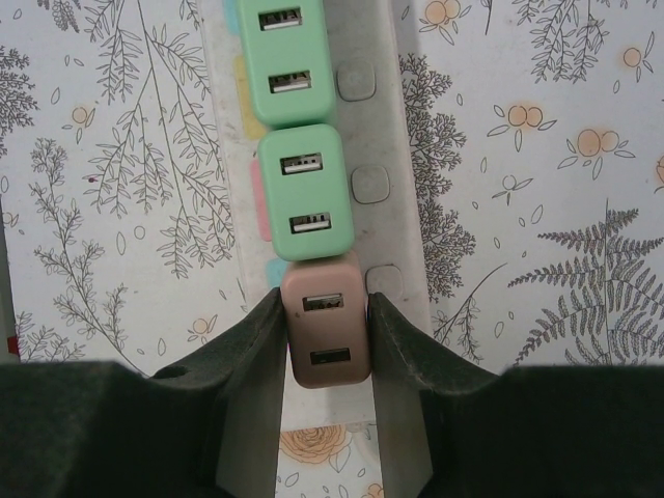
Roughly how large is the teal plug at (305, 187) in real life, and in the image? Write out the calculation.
Real size ≈ 3.9 cm
Endpoints: (296, 127), (316, 257)
Size in pixels = √((316 − 296)² + (257 − 127)²) = 132 px
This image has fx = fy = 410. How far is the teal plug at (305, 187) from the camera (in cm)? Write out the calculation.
Distance = focal length × real size / size in pixels = 410 × 3.9 / 132 = 12.1 cm
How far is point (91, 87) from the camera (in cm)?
19.5
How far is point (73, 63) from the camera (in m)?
0.194
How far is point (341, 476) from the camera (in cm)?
21.4
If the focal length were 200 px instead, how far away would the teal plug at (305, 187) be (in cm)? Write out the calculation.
Distance = focal length × real size / size in pixels = 200 × 3.9 / 132 = 5.9 cm
